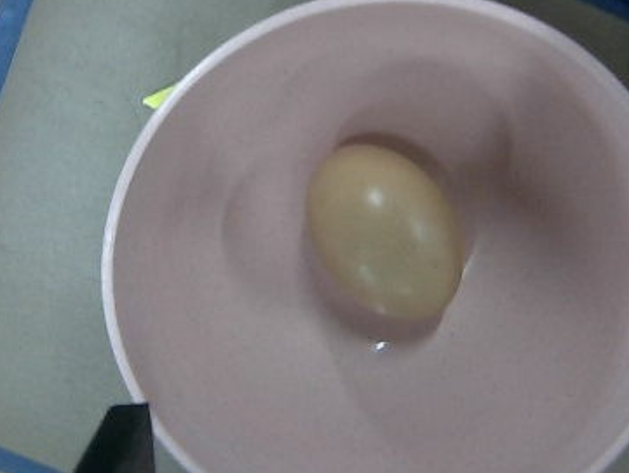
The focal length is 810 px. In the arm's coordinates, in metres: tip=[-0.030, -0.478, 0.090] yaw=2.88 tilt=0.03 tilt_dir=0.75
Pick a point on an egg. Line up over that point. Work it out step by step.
Egg: pixel (385, 233)
Going straight down, the gripper lands at: (380, 294)
Offset right in the image ~ 0.001 m
Offset up in the image ~ 0.019 m
Image right, in the arm's axes = (cos(yaw), sin(yaw)) = (cos(2.88), sin(2.88)) = (-0.966, 0.259)
Image up, in the arm's axes = (-sin(yaw), cos(yaw)) = (-0.259, -0.966)
Move = offset right * image right + offset up * image up = 0.001 * (-0.966, 0.259) + 0.019 * (-0.259, -0.966) = (-0.006, -0.018) m
Target = tip + move = (-0.030, -0.478) + (-0.006, -0.018) = (-0.036, -0.496) m
Length of the move = sqrt((-0.006)**2 + (-0.018)**2) = 0.019 m
Lined up to begin with (within 0.02 m)? 0.019 < 0.02, so yes
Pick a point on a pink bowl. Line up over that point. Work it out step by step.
Pink bowl: pixel (448, 435)
Going straight down, the gripper lands at: (380, 294)
Offset right in the image ~ 0.020 m
Offset up in the image ~ -0.045 m
Image right, in the arm's axes = (cos(yaw), sin(yaw)) = (cos(2.88), sin(2.88)) = (-0.966, 0.259)
Image up, in the arm's axes = (-sin(yaw), cos(yaw)) = (-0.259, -0.966)
Move = offset right * image right + offset up * image up = 0.020 * (-0.966, 0.259) + (-0.045) * (-0.259, -0.966) = (-0.008, 0.049) m
Target = tip + move = (-0.030, -0.478) + (-0.008, 0.049) = (-0.038, -0.429) m
Length of the move = sqrt((-0.008)**2 + 0.049**2) = 0.050 m
Lined up to begin with (within 0.02 m)? 0.050 >= 0.02, so no
